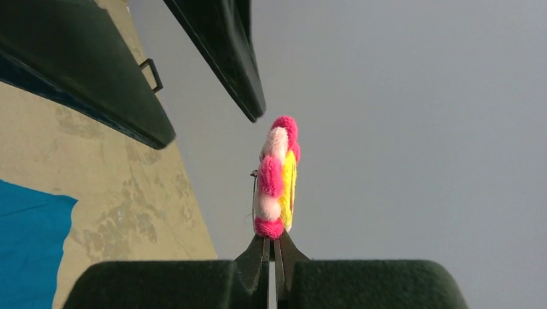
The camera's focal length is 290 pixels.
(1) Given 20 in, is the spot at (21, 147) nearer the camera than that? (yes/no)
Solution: yes
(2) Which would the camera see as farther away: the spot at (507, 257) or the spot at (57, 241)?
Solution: the spot at (507, 257)
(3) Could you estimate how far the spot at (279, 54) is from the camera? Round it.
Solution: about 27 in
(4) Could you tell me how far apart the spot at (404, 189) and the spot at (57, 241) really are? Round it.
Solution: about 24 in
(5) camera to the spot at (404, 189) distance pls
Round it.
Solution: about 24 in
